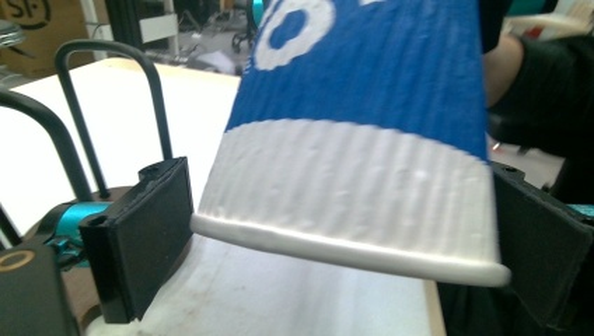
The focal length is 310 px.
(1) Give me the depth of the spot at 345,322. Use centimeters.
Solution: Roughly 18.7 centimetres.
(2) I want to know how far the spot at 209,118 is from the camera. Use centimeters.
Solution: 39.9 centimetres, roughly.
(3) Distance of the spot at 182,296 from the lens, in centimeters?
Solution: It's about 19.1 centimetres away.
(4) The spot at 100,111 is it farther from camera than the spot at 234,266? Yes or no?
Solution: Yes
